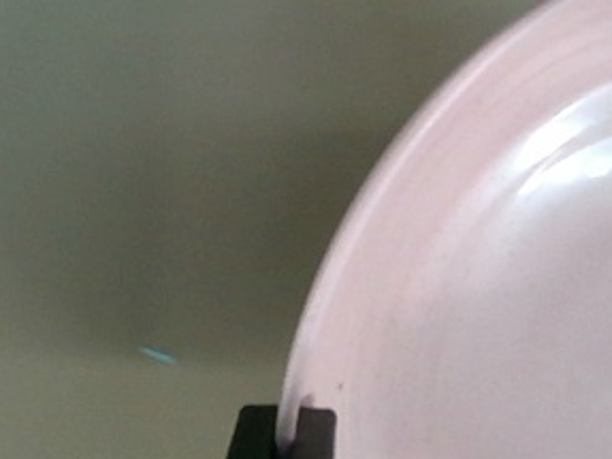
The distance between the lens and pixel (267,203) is 0.35 m.
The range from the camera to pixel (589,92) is 0.16 m.
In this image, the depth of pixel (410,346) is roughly 0.17 m.
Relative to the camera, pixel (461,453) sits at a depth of 0.18 m.
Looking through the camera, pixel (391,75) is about 0.33 m away.
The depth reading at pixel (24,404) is 0.39 m.
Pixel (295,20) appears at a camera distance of 0.32 m.
